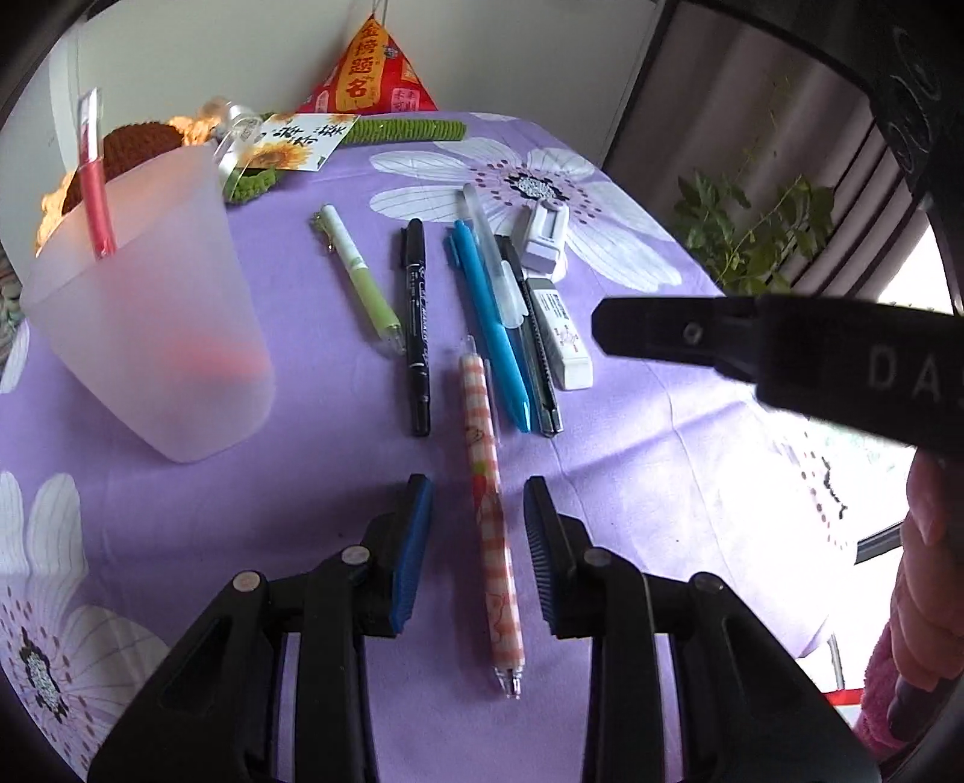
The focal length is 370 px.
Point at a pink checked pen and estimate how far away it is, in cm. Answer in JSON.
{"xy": [488, 500], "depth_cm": 12.4}
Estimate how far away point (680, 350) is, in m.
0.085
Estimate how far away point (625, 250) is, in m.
0.245
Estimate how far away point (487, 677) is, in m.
0.097
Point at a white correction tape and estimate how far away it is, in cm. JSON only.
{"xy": [545, 236], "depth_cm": 20.8}
